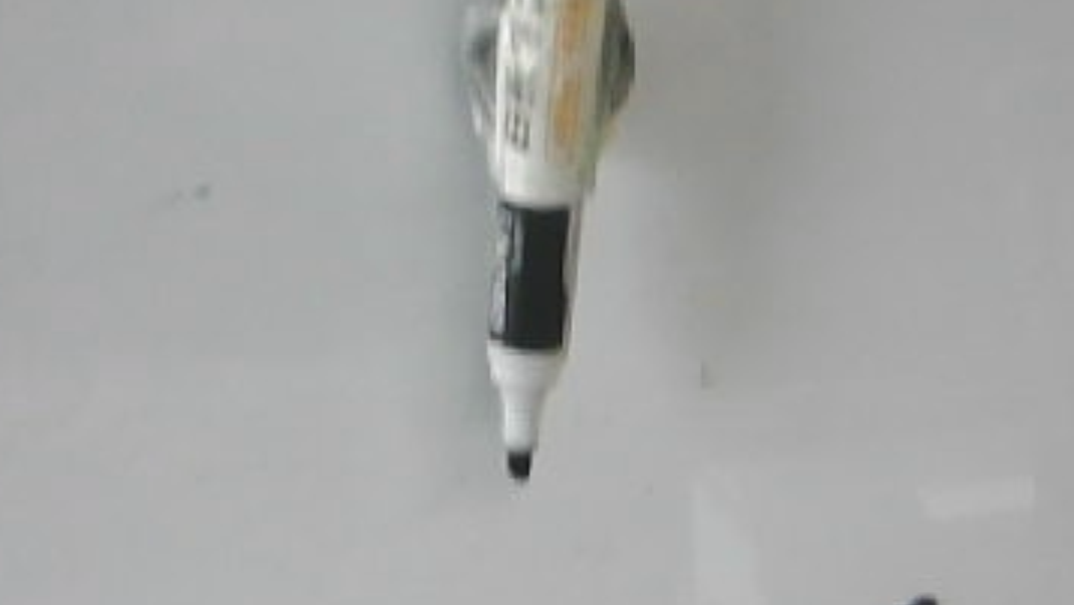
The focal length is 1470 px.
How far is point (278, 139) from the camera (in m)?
0.265
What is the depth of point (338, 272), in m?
0.279
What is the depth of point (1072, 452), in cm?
31.7
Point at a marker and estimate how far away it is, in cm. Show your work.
Pixel: (558, 46)
Opposite edges: (485, 125), (602, 130)
Size in pixels = √((602 − 485)² + (130 − 125)²) = 117 px
Actual size ≈ 2.0 cm
Depth = focal length × actual size ÷ size in pixels = 1470 × 2.0 ÷ 117 = 25.1 cm
